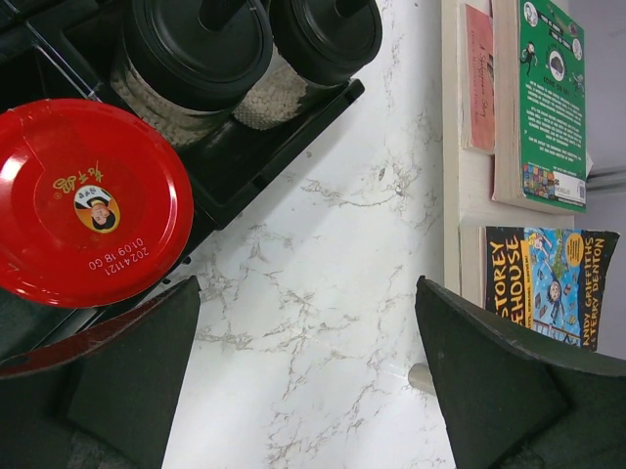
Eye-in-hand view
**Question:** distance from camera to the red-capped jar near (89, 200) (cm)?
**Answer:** 11.8

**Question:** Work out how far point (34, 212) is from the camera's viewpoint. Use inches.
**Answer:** 4.3

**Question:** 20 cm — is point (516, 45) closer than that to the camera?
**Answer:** No.

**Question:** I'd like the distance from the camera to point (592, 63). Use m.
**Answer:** 0.515

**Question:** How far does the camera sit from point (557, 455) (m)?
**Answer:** 0.067

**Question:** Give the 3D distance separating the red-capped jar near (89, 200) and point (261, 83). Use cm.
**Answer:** 15.3

